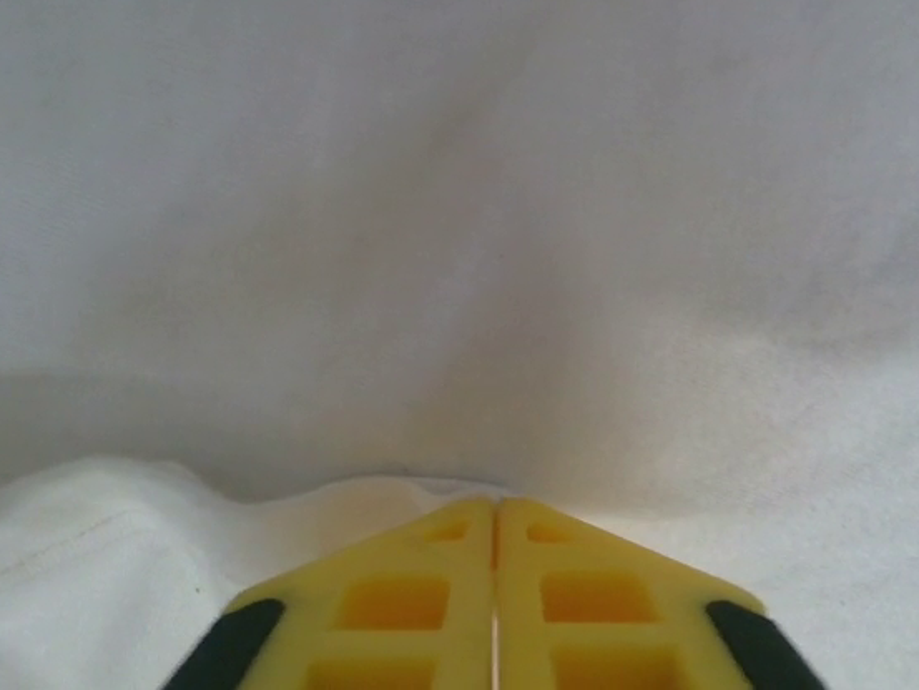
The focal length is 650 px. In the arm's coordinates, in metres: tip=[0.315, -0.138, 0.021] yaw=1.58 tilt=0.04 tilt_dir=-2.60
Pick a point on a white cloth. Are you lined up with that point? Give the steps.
White cloth: pixel (594, 203)
Where the gripper would land: (495, 504)
Error right in the picture ≈ 0.011 m
Error up in the picture ≈ 0.048 m
Picture right, in the arm's axes = (cos(yaw), sin(yaw)) = (cos(1.58), sin(1.58)) = (-0.009, 1.000)
Picture up, in the arm's axes = (-sin(yaw), cos(yaw)) = (-1.000, -0.009)
Move = error right * picture right + error up * picture up = 0.011 * (-0.009, 1.000) + 0.048 * (-1.000, -0.009) = (-0.048, 0.011) m
New position = tip + move = (0.315, -0.138) + (-0.048, 0.011) = (0.267, -0.127) m
Length of the move = sqrt((-0.048)^2 + 0.011^2) = 0.049 m
Lined up (within 0.02 m)? 0.049 >= 0.02, so no
